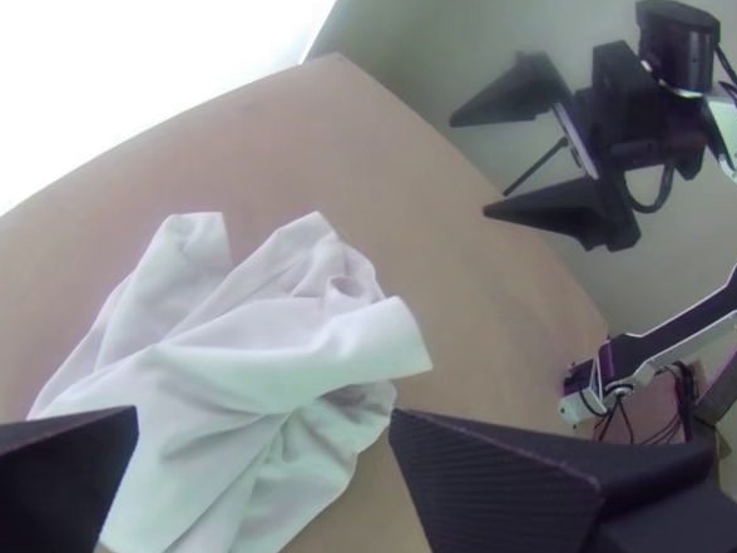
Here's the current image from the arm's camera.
* **the cloth seen at 256,389 range from camera:** 26.7 centimetres
* **measured depth of the point at 197,336:** 28.5 centimetres
* **the point at 494,346 distance from lens:** 55.8 centimetres
* **shallower of the point at 204,29 and the point at 79,470:** The point at 79,470
* **real distance the point at 110,113 to the cloth seen at 256,389:** 63.6 centimetres
* **proximity winner the point at 40,464 vs the point at 310,354:** The point at 40,464
* **the point at 110,113 camera depth:** 62.8 centimetres
